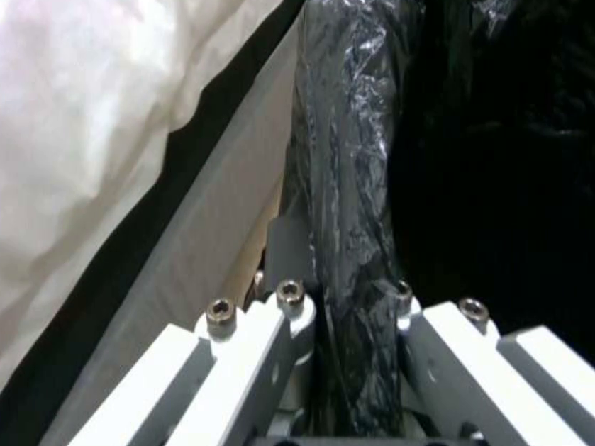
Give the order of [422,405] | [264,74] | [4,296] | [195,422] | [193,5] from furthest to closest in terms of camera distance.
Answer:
[264,74]
[193,5]
[4,296]
[422,405]
[195,422]

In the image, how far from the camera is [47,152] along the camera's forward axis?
0.242m

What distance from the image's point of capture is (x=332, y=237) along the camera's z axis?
3.91 inches

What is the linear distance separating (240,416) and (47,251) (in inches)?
10.45

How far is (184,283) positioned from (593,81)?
488 mm

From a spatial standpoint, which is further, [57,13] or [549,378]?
[57,13]

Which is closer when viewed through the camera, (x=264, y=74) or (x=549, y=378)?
(x=549, y=378)

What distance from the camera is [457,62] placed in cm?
15.7

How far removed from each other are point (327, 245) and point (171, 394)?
0.166 feet

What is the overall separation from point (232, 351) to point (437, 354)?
0.157ft

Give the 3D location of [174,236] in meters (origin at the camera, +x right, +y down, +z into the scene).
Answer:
(-0.174, 0.014, 0.481)

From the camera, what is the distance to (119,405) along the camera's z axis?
67 millimetres

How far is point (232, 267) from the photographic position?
2.169 feet

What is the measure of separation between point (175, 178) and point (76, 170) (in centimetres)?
21.5

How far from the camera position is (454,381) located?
0.077m

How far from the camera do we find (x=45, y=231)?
252mm

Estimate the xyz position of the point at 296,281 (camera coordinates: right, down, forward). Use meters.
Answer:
(0.000, 0.013, 0.100)

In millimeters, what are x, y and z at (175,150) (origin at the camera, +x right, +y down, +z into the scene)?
(-169, -75, 470)

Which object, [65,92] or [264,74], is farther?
[264,74]

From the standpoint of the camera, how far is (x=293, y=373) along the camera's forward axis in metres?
0.096

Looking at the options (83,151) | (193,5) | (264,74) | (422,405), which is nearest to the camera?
(422,405)

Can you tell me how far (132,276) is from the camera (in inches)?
16.71

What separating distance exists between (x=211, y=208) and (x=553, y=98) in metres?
0.469
